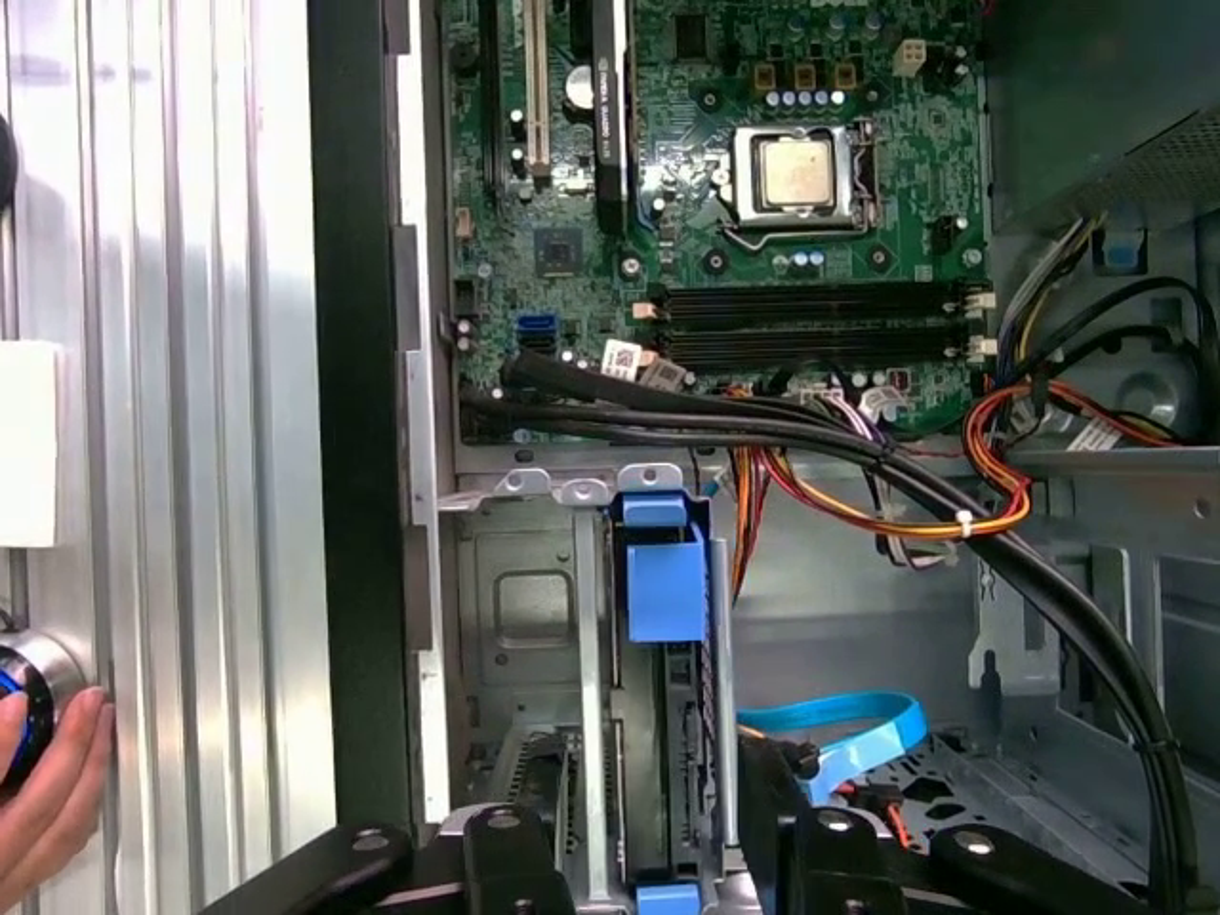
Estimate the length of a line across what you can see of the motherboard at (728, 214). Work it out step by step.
True size ≈ 24.4 cm
Edge pixels: (452, 214), (986, 214)
Size in the image = 986 - 452 = 534 px
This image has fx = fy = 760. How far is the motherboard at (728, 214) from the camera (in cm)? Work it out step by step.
Depth = focal length * true size / size in the image = 760 * 24.4 / 534 = 34.7 cm
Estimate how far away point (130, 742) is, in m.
0.357
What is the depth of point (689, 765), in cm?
20.7
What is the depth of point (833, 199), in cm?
33.9
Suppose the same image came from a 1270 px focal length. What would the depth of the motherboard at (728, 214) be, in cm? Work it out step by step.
Depth = focal length * true size / size in the image = 1270 * 24.4 / 534 = 58.0 cm
